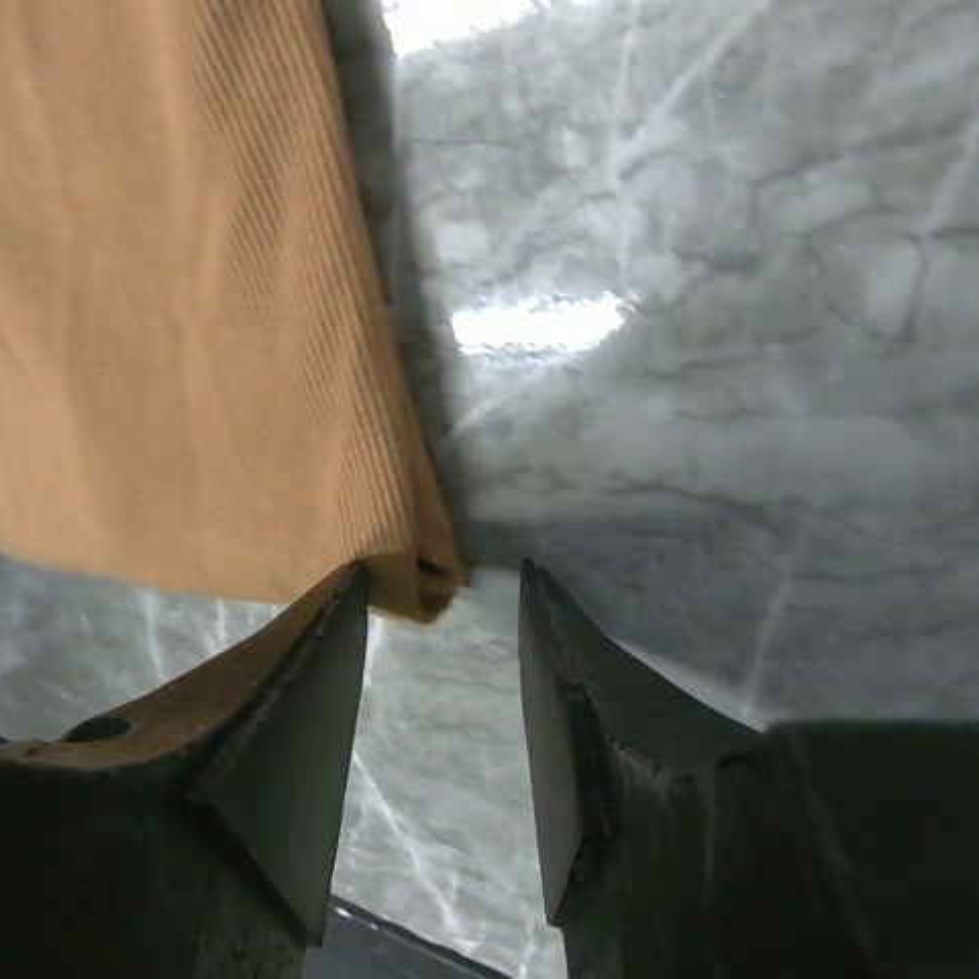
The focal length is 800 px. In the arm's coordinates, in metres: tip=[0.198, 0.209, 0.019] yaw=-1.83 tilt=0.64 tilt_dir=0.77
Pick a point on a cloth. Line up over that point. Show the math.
Cloth: pixel (92, 284)
Spot straight below the gripper: (457, 569)
Error right in the picture ≈ -0.081 m
Error up in the picture ≈ 0.044 m
Picture right, in the arm's axes = (cos(yaw), sin(yaw)) = (cos(-1.83), sin(-1.83)) = (-0.256, -0.967)
Picture up, in the arm's axes = (-sin(yaw), cos(yaw)) = (0.967, -0.256)
Move = error right · picture right + error up · picture up = -0.081 · (-0.256, -0.967) + 0.044 · (0.967, -0.256) = (0.063, 0.067) m
New position = tip + move = (0.198, 0.209) + (0.063, 0.067) = (0.261, 0.276) m
Length of the move = √(0.063² + 0.067²) = 0.092 m
Lined up to begin with (within 0.02 m)? 0.092 ≥ 0.02, so no
